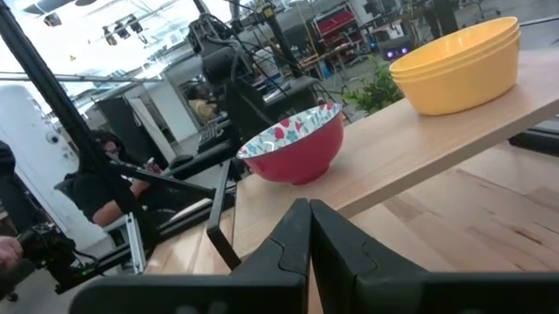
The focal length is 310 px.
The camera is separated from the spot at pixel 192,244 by 0.682m.
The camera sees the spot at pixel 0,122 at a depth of 3.095m.
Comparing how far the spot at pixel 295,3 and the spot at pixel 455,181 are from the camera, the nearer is the spot at pixel 455,181.
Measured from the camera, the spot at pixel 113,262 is 0.789m away.
